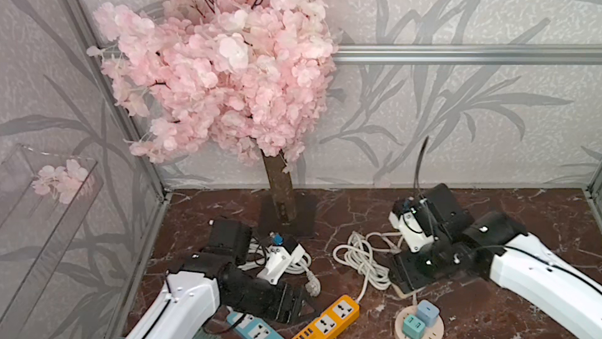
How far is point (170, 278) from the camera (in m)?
0.585
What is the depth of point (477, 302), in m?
1.020
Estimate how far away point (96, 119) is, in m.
0.994
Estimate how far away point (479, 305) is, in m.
1.014
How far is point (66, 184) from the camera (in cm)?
78.5
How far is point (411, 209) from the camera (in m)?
0.672
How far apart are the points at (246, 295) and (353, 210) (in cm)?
51.7
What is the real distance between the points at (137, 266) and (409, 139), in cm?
74.8
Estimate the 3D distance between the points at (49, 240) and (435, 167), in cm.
88.3
